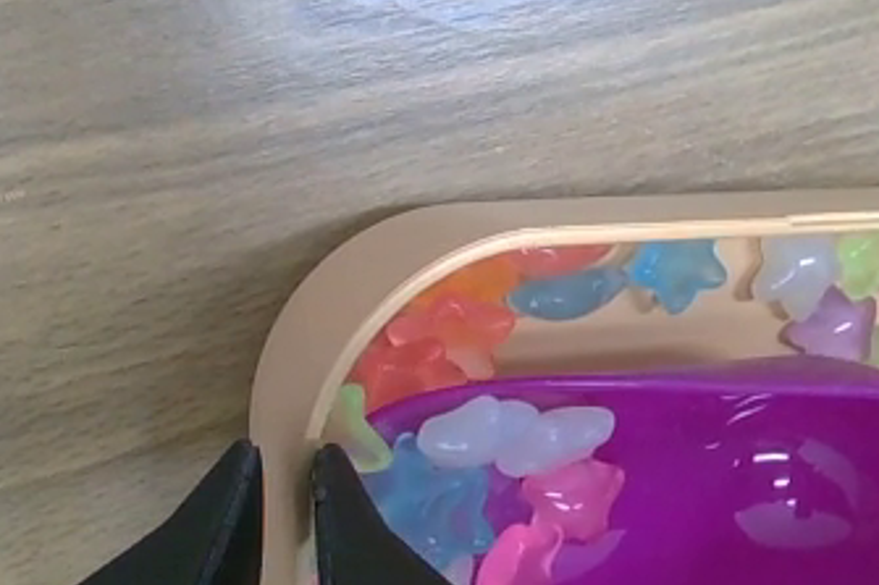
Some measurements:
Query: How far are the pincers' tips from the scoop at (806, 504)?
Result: Roughly 4.1 in.
